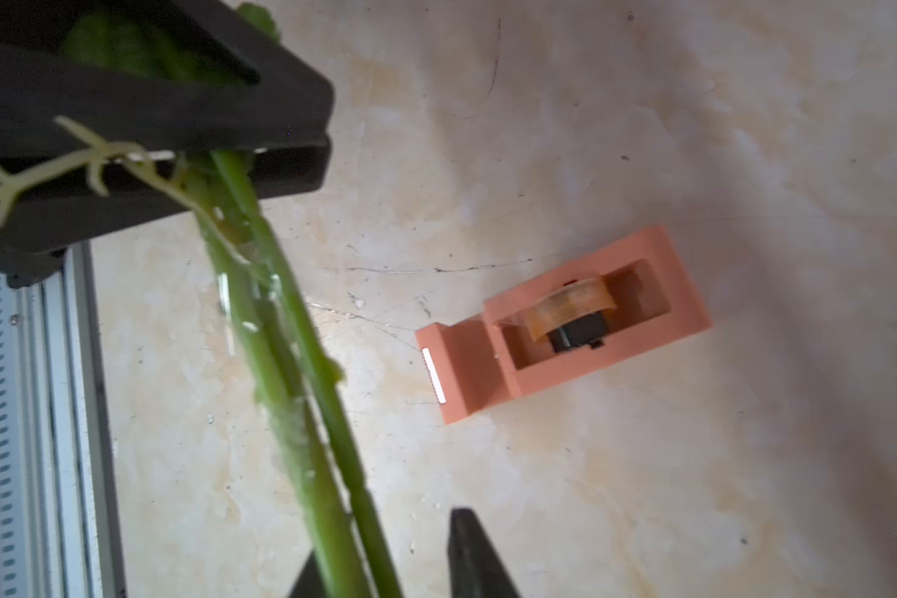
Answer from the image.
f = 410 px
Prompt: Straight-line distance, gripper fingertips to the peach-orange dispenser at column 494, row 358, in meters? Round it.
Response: 0.14 m

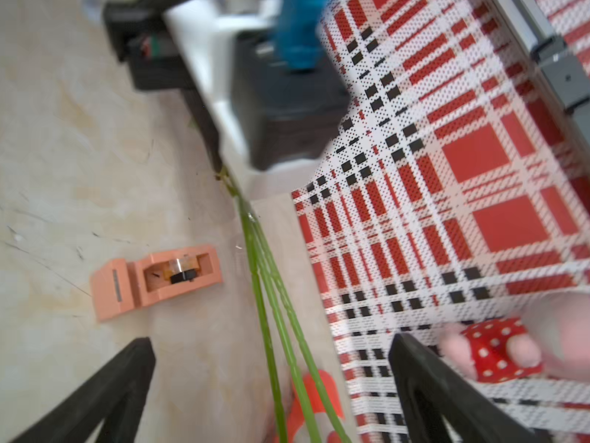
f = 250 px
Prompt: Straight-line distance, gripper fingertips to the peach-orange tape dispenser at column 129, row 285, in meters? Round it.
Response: 0.17 m

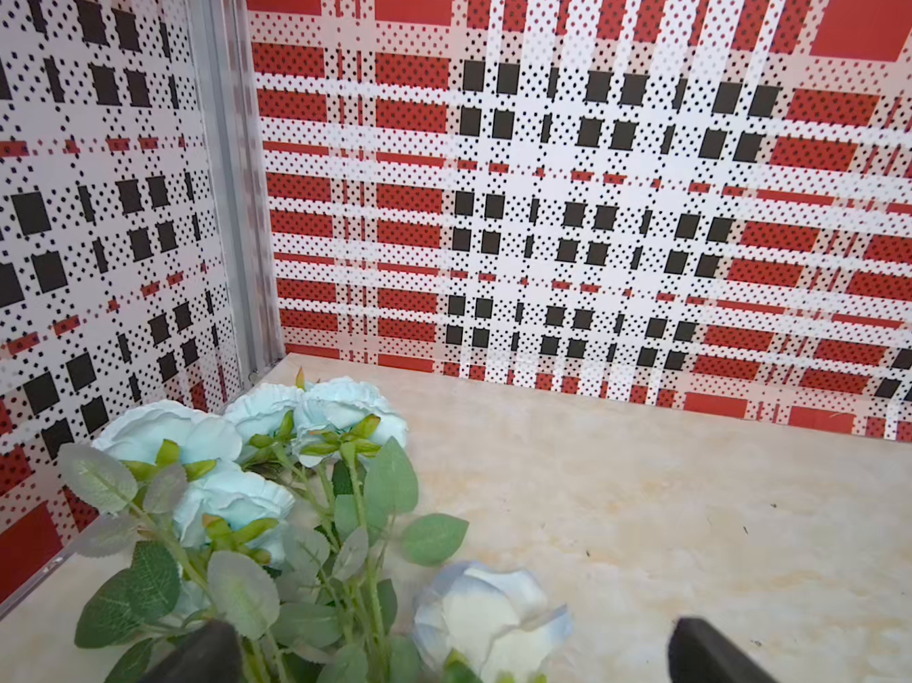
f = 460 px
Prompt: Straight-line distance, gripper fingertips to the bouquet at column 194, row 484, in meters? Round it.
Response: 0.22 m

